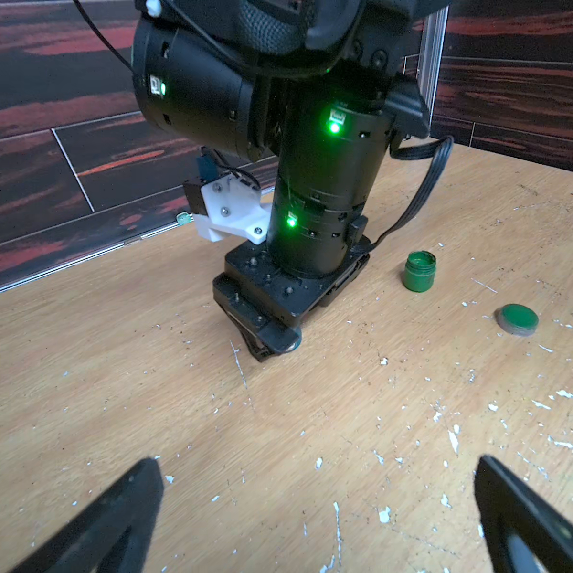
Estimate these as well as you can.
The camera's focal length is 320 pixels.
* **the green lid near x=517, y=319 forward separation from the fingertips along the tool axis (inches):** 8
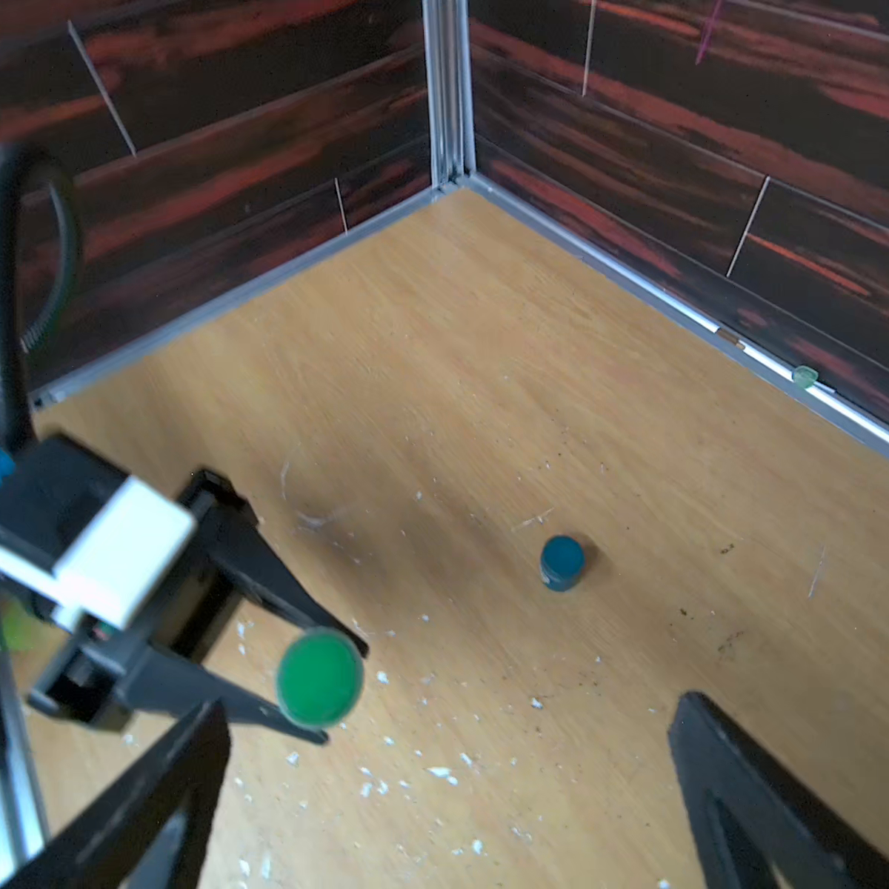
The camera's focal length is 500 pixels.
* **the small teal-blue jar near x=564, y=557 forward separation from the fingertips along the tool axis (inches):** 10
